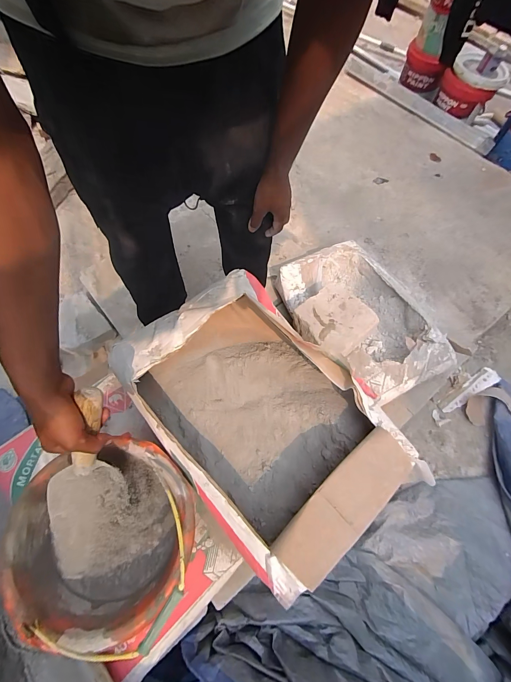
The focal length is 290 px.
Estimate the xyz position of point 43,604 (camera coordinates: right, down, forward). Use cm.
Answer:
(-32.9, 40.9, 45.7)

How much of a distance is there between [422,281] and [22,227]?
4.609ft

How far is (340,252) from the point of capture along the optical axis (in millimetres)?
1071

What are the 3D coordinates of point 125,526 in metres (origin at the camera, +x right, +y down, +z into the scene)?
(-0.215, 0.308, 0.487)

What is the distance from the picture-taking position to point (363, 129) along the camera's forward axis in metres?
1.742

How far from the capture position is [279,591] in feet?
1.451

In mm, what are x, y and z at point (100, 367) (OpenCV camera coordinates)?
(-581, 100, 1103)

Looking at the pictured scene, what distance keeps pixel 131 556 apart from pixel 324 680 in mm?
616

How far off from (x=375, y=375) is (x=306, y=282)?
0.393 metres

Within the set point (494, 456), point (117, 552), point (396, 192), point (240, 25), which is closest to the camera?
point (240, 25)

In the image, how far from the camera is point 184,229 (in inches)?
47.83

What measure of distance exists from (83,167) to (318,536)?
0.679 m

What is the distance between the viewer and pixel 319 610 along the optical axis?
0.785 metres

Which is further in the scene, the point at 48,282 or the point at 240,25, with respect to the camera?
the point at 240,25

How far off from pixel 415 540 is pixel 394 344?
610 millimetres

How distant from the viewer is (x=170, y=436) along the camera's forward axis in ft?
1.741

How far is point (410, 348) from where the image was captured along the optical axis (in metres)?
0.912

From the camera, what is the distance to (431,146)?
1729 mm

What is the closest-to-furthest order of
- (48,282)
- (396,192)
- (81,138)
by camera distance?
1. (48,282)
2. (81,138)
3. (396,192)

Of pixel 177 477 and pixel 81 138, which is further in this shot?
pixel 177 477

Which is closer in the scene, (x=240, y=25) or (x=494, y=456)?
(x=240, y=25)

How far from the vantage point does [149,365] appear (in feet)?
1.888

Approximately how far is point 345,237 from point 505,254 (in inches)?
28.71
